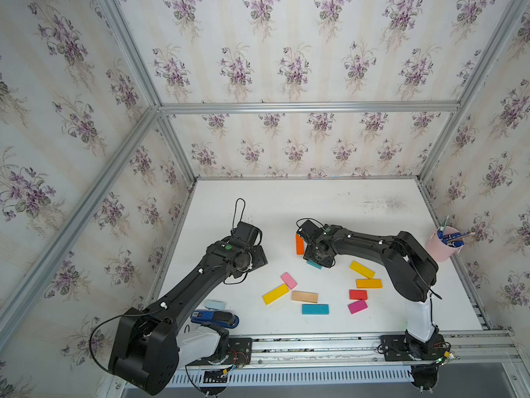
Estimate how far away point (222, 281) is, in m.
0.56
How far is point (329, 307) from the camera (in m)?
0.83
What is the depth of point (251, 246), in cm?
68.2
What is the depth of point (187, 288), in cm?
47.5
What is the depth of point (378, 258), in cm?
55.2
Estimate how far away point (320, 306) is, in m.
0.85
